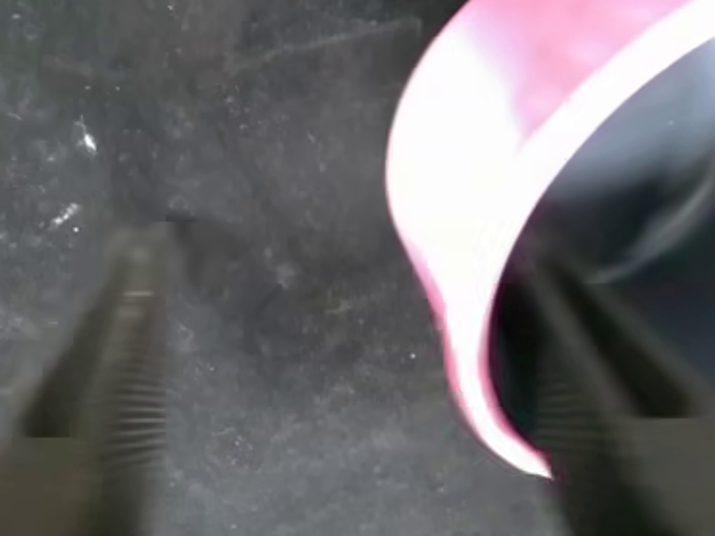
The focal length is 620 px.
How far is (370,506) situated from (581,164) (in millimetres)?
104

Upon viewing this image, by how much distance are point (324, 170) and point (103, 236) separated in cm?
4.5

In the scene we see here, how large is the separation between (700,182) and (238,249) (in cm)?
9.8

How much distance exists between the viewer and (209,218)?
4.65 inches

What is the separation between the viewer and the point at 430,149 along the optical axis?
0.093m

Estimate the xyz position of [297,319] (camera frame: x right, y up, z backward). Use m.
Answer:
(-0.013, -0.011, -0.134)

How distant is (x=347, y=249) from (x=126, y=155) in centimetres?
4.7

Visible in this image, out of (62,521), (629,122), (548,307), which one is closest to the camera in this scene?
(62,521)

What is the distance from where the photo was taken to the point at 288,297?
0.430 ft

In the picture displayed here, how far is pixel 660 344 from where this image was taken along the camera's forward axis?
8.9 centimetres

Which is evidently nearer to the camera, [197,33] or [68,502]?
[68,502]

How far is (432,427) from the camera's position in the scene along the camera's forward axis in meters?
0.163

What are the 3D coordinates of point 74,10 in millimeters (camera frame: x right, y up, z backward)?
(-47, 43, -97)

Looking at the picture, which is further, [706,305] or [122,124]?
[706,305]

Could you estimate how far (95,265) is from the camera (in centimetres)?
12.1

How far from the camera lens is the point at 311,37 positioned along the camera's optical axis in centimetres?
10.5

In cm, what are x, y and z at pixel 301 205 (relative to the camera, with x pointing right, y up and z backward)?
(-1.1, 1.2, -12.0)

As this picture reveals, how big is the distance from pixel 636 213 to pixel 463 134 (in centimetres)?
7.3

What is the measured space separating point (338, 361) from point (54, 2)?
9.2 cm

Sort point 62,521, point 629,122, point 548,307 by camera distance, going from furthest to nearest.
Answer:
1. point 629,122
2. point 548,307
3. point 62,521

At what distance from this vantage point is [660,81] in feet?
0.411

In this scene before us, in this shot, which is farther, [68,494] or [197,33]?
[197,33]

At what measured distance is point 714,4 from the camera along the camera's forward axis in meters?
0.067
